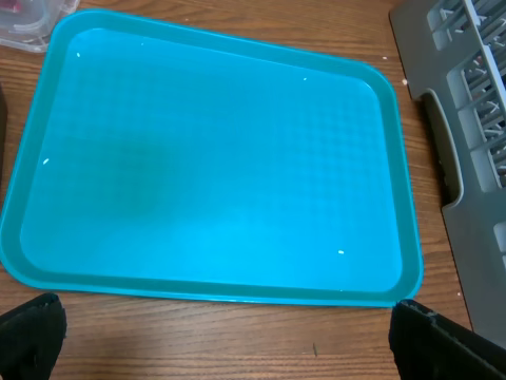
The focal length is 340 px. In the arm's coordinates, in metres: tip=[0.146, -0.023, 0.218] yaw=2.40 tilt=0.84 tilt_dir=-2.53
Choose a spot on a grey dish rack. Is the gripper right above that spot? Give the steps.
Grey dish rack: pixel (470, 41)
Where the gripper would land: (167, 316)
Gap right in the picture ≈ 0.313 m
Gap up in the picture ≈ 0.295 m
Picture right, in the arm's axes = (cos(yaw), sin(yaw)) = (cos(2.40), sin(2.40)) = (-0.737, 0.675)
Picture up, in the arm's axes = (-sin(yaw), cos(yaw)) = (-0.675, -0.737)
Move = gap right × picture right + gap up × picture up = 0.313 × (-0.737, 0.675) + 0.295 × (-0.675, -0.737) = (-0.430, -0.006) m
Target = tip + move = (0.146, -0.023) + (-0.430, -0.006) = (-0.284, -0.029) m
Length of the move = √((-0.430)² + (-0.006)²) = 0.430 m
Lined up (within 0.02 m)? 0.430 ≥ 0.02, so no
